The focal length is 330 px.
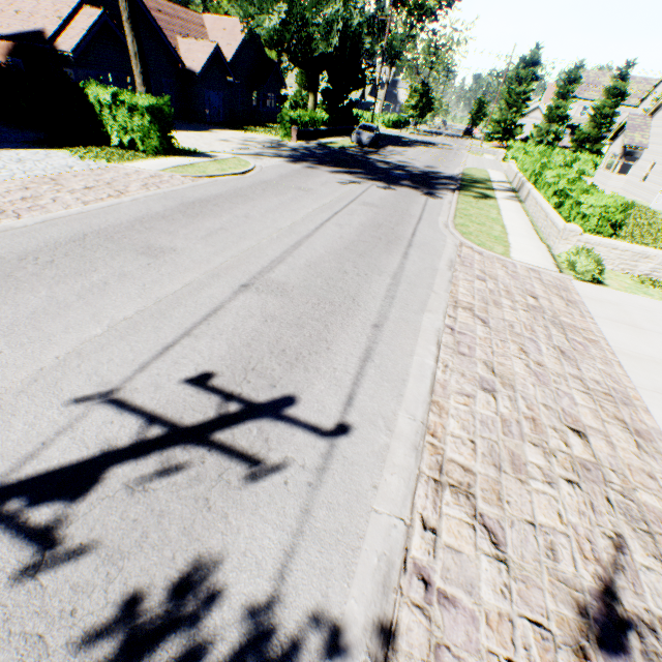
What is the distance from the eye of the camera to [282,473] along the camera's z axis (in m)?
3.43

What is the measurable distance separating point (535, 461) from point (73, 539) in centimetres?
471

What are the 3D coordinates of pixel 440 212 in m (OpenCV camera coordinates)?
(4.47, -4.85, 13.55)

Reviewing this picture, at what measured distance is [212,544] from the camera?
111 inches

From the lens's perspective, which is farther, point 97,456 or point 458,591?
point 97,456

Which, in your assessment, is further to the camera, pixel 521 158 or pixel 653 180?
pixel 653 180

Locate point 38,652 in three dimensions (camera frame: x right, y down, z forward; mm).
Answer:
(-1940, 2132, 2197)

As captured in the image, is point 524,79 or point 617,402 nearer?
point 617,402

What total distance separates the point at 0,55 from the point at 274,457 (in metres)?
28.7

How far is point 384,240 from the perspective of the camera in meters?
9.73

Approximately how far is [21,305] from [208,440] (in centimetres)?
402

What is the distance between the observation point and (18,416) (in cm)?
357

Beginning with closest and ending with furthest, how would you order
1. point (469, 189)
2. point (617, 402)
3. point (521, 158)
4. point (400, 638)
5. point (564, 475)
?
point (400, 638) → point (564, 475) → point (617, 402) → point (469, 189) → point (521, 158)

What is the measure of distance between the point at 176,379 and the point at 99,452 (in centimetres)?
117

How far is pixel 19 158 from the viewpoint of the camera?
11586 millimetres

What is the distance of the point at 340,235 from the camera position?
959 centimetres

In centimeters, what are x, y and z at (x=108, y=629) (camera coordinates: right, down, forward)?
(-157, 210, 233)

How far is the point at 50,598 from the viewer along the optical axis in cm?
242

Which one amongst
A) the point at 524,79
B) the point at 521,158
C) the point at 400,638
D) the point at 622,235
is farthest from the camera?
the point at 524,79

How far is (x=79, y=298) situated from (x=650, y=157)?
3785 centimetres

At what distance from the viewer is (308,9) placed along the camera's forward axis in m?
25.5

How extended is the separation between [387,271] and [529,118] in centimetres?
7266

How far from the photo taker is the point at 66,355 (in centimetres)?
438
